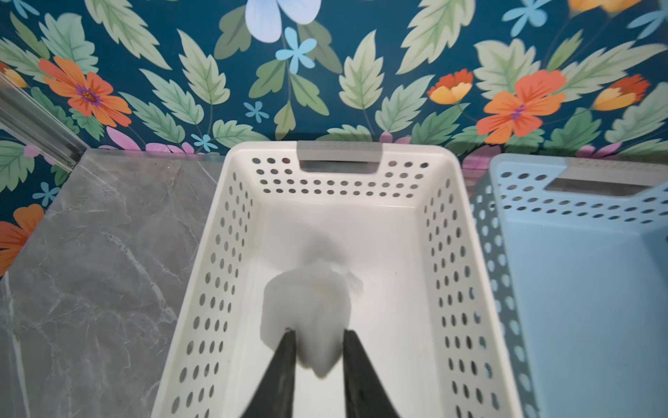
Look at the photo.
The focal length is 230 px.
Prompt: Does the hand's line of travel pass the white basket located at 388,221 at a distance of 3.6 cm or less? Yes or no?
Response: no

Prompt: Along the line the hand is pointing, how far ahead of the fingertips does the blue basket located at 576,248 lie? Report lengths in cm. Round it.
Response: 14 cm

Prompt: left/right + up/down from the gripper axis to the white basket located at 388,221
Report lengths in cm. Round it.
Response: right by 7 cm, then down by 4 cm

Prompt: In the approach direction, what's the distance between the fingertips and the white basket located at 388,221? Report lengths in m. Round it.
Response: 0.17 m

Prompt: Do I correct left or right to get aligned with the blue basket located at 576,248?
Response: right

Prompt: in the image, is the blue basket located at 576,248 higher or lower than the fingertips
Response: higher

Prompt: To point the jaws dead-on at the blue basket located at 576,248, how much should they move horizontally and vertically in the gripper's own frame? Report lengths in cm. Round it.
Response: right by 27 cm, then down by 6 cm

